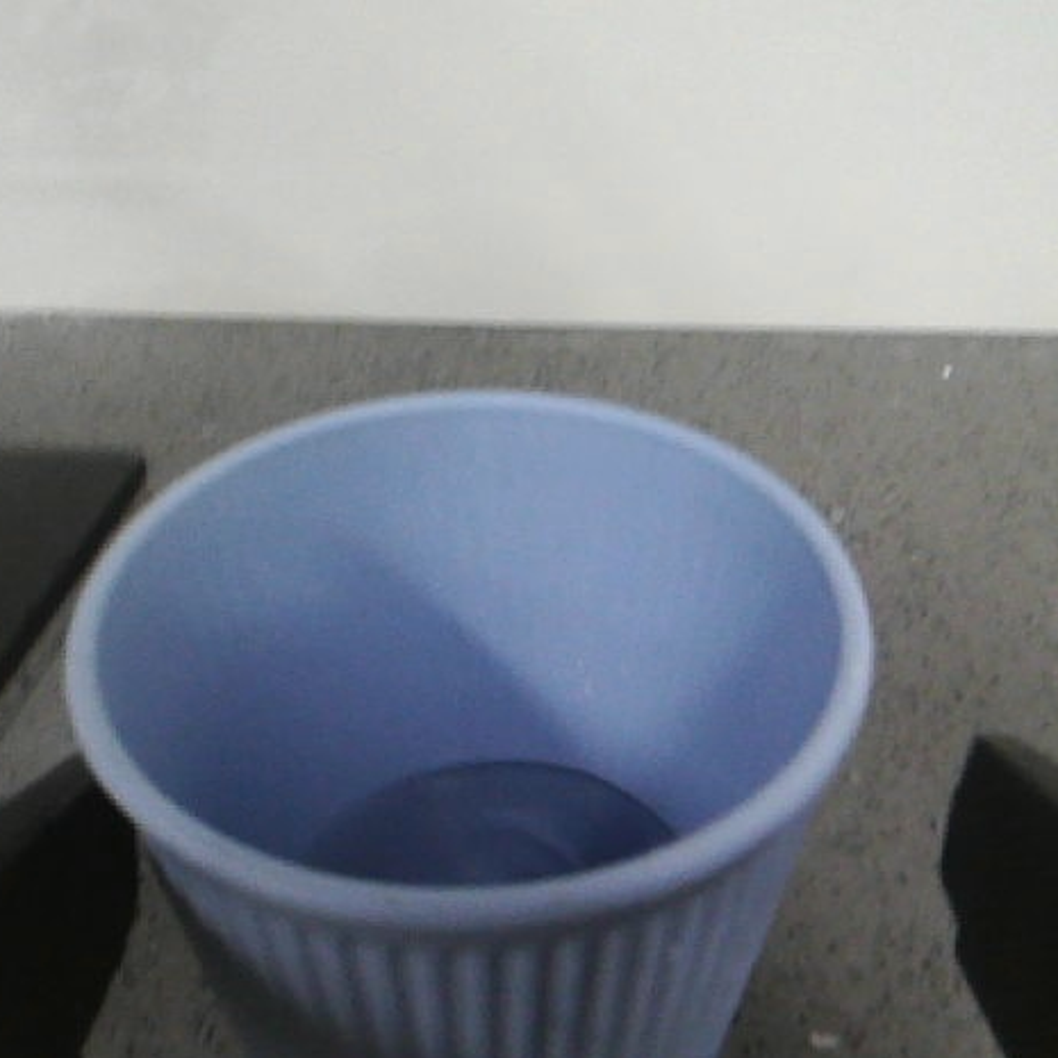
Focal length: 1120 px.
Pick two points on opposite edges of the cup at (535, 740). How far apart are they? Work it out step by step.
Actual size ≈ 7.1 cm
Edges: (80, 740), (852, 740)
Size in the image = 852 - 80 = 772 px
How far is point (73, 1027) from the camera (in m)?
0.093
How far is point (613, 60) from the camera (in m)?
0.354
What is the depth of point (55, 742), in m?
0.254
